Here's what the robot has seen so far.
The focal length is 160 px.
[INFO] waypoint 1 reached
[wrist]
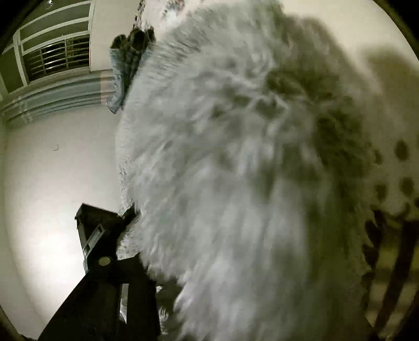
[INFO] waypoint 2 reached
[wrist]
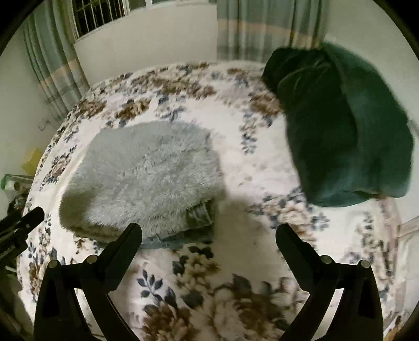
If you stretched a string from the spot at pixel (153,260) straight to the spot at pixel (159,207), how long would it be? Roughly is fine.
The distance separating the spot at pixel (153,260) and the spot at pixel (159,207) is roughly 0.2 meters.
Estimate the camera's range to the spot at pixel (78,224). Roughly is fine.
The picture puts the spot at pixel (78,224) at a depth of 0.2 meters.
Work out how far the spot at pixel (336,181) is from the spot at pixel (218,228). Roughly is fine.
Taking depth into account, the spot at pixel (336,181) and the spot at pixel (218,228) are 0.3 meters apart.
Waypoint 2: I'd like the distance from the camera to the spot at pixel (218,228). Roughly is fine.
Seen from the camera, the spot at pixel (218,228) lies at a depth of 0.4 meters.
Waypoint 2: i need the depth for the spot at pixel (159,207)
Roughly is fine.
The spot at pixel (159,207) appears at a camera distance of 0.2 meters.
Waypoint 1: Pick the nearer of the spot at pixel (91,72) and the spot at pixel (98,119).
Between the spot at pixel (91,72) and the spot at pixel (98,119), the one more in the foreground is the spot at pixel (91,72).
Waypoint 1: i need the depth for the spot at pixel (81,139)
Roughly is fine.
The camera is separated from the spot at pixel (81,139) by 1.7 meters.
